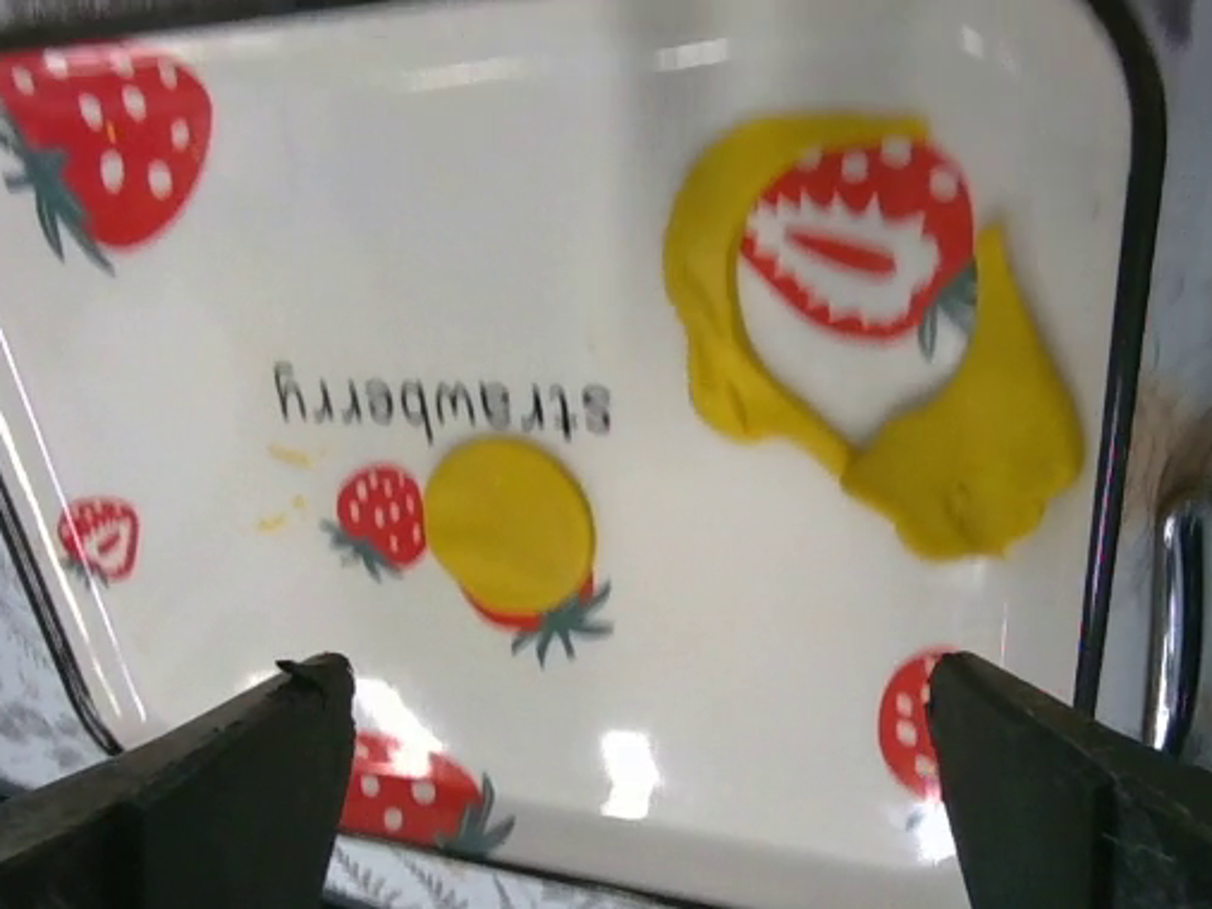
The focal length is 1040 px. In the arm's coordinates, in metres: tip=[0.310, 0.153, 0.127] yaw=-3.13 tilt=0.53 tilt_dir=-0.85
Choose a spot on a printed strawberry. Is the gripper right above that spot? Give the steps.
Printed strawberry: at (852, 238)
Going straight down, the gripper lands at: (821, 405)
Offset right in the picture ≈ 0.004 m
Offset up in the picture ≈ 0.040 m
Picture right, in the arm's axes = (cos(yaw), sin(yaw)) = (cos(-3.13), sin(-3.13)) = (-1.000, -0.012)
Picture up, in the arm's axes = (-sin(yaw), cos(yaw)) = (0.012, -1.000)
Move = offset right × picture right + offset up × picture up = 0.004 × (-1.000, -0.012) + 0.040 × (0.012, -1.000) = (-0.004, -0.040) m
Goal = tip + move = (0.310, 0.153) + (-0.004, -0.040) = (0.306, 0.113) m
Distance to move = √((-0.004)² + (-0.040)²) = 0.040 m
Lined up (within 0.02 m)? 0.040 ≥ 0.02, so no
